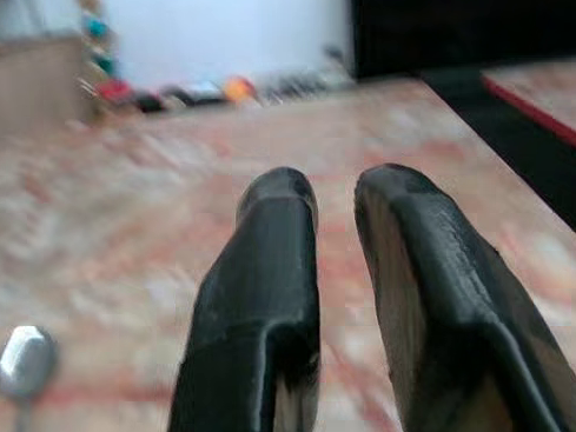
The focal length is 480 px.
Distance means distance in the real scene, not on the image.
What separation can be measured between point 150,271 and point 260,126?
54.1 centimetres

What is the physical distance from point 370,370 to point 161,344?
6.12 inches

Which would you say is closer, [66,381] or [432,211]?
[432,211]

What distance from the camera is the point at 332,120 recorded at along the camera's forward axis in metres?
0.924

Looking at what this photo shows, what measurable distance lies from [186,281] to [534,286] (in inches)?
11.56

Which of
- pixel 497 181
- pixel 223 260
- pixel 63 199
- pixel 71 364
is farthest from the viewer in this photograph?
pixel 63 199

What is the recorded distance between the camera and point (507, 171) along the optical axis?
1.970ft

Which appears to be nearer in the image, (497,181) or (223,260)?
(223,260)

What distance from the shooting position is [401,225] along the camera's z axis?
74 mm

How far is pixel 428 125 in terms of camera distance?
820 millimetres

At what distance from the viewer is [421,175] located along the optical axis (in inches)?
3.61

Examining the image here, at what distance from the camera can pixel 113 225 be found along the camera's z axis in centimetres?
56.3

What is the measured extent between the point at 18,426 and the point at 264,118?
0.799m

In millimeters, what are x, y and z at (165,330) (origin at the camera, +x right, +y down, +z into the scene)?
(-97, 90, 372)

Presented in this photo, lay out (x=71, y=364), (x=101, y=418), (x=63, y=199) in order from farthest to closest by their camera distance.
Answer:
(x=63, y=199) → (x=71, y=364) → (x=101, y=418)

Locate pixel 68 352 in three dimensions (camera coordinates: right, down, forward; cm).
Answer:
(-16.7, 10.4, 35.6)

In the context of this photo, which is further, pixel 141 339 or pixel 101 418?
pixel 141 339

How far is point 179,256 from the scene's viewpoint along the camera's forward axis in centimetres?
47.6

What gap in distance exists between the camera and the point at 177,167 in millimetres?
746

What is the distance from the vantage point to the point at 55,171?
81.7 cm

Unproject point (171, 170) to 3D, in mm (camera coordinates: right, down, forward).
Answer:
(-185, -73, 737)

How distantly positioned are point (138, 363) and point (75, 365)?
4.7 cm

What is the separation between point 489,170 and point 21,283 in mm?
561
